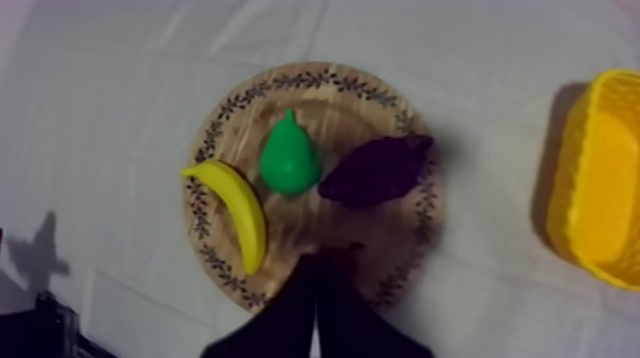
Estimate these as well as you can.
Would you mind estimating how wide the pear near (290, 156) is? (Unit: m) 0.065 m
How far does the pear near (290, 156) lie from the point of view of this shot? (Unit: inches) I'd estimate 14.9 in.
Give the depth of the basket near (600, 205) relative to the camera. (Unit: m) The basket near (600, 205) sits about 0.366 m away.
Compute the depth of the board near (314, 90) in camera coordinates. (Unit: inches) Estimated at 16.7 in.
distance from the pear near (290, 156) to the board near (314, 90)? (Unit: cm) It's about 9.5 cm.
